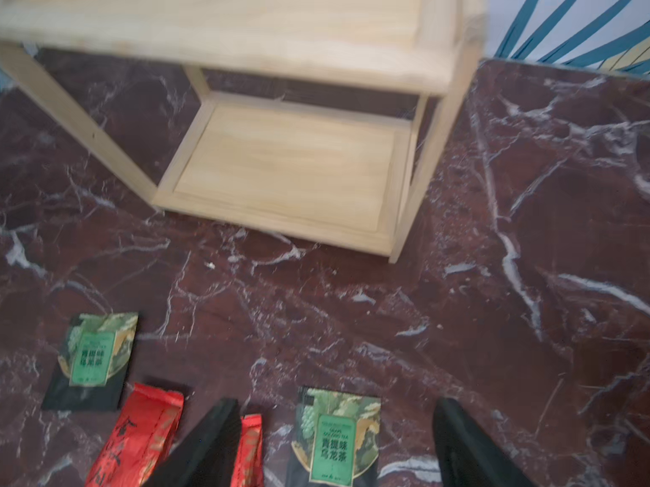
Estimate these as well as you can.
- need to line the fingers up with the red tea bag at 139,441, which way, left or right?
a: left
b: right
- a
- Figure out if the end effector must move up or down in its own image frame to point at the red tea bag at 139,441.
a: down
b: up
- a
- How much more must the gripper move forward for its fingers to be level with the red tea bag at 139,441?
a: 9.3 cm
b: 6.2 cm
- a
